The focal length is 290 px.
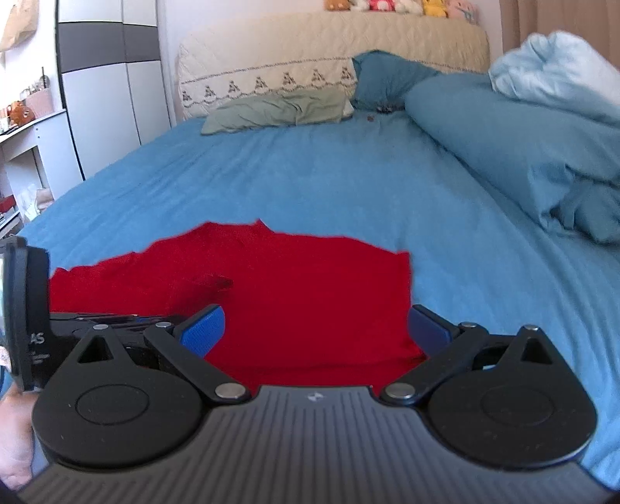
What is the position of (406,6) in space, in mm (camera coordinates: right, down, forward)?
(500, -1319, 1109)

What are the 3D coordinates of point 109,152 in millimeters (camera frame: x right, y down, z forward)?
(-972, -445, 1046)

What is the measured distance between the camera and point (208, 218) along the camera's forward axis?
1.531ft

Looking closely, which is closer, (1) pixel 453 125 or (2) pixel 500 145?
(2) pixel 500 145

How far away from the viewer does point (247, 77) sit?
133.8cm

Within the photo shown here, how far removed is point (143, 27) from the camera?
108.4cm

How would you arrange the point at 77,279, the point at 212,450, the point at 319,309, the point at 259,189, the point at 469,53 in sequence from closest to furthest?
the point at 212,450
the point at 319,309
the point at 77,279
the point at 259,189
the point at 469,53

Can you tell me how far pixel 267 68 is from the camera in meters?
1.314

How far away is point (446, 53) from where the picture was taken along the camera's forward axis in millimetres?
1188

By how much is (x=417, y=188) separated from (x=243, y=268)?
1.150ft

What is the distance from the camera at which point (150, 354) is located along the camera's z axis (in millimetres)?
77

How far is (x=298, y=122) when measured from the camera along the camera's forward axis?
1.101 meters

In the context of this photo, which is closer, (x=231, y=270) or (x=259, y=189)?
(x=231, y=270)

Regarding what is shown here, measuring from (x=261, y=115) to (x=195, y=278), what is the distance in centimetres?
97.9

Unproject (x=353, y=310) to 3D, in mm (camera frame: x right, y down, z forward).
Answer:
(35, 60, 264)

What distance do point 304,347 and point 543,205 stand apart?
0.378 meters

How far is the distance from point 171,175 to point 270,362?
686 millimetres

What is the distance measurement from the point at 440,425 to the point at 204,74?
177.3 cm

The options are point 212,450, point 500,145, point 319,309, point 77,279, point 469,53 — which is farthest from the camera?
point 469,53

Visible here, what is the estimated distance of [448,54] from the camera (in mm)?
1190

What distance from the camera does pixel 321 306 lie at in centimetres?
27.2

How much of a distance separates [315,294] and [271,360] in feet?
0.284

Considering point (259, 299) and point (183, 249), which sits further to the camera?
point (183, 249)
